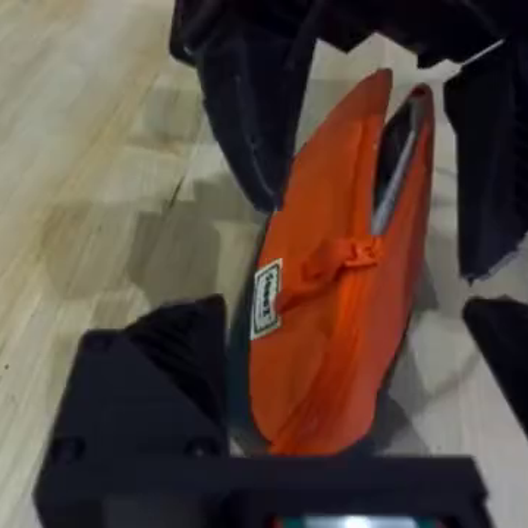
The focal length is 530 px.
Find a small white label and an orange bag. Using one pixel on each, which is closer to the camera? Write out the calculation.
Small white label: pixel (267, 280), depth ≈ 25.1 cm
Orange bag: pixel (339, 264), depth ≈ 20.1 cm
Compare the depths: 20.1 < 25.1
Answer: orange bag
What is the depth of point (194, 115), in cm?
39.5
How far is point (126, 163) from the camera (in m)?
0.351
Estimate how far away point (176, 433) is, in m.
0.107
